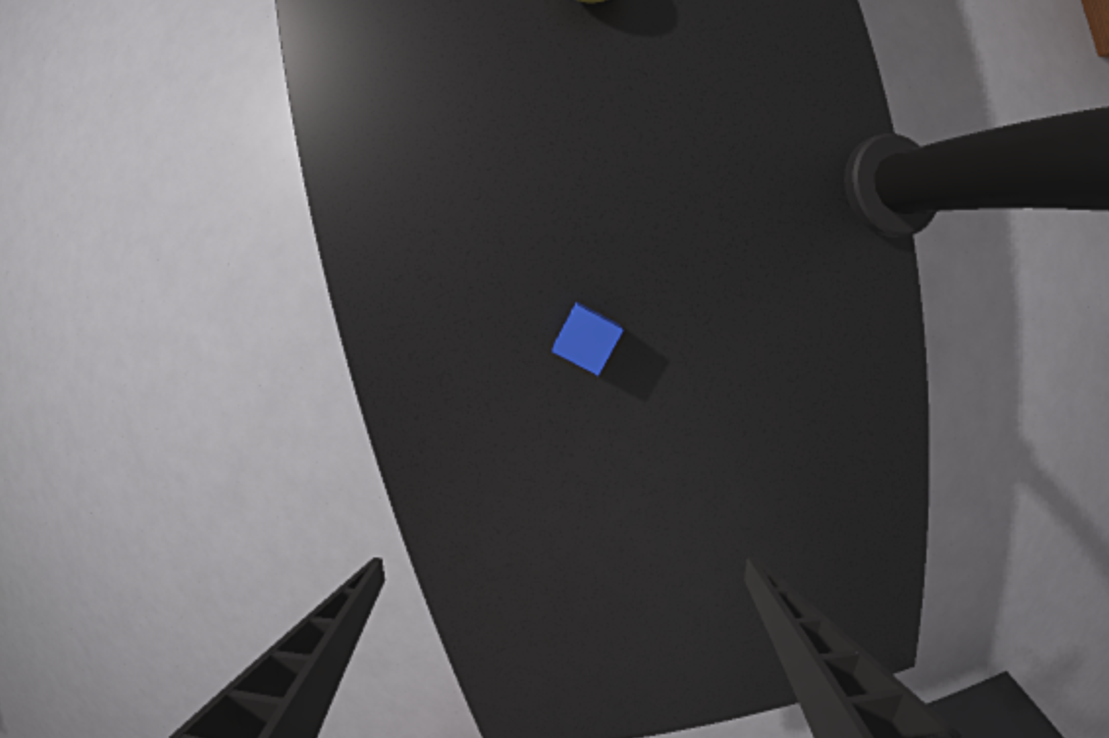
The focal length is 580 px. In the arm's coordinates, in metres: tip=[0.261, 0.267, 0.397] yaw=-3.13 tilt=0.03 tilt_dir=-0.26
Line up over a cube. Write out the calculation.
Cube: pixel (587, 338)
Going straight down, the gripper lands at: (574, 366)
Gap right in the image ≈ 0.010 m
Gap up in the image ≈ 0.029 m
Image right, in the arm's axes = (cos(yaw), sin(yaw)) = (cos(-3.13), sin(-3.13)) = (-1.000, -0.012)
Image up, in the arm's axes = (-sin(yaw), cos(yaw)) = (0.012, -1.000)
Move = gap right × image right + gap up × image up = 0.010 × (-1.000, -0.012) + 0.029 × (0.012, -1.000) = (-0.010, -0.029) m
Target = tip + move = (0.261, 0.267) + (-0.010, -0.029) = (0.251, 0.238) m
Distance to move = √((-0.010)² + (-0.029)²) = 0.031 m
Lined up to begin with (within 0.02 m)? 0.031 ≥ 0.02, so no
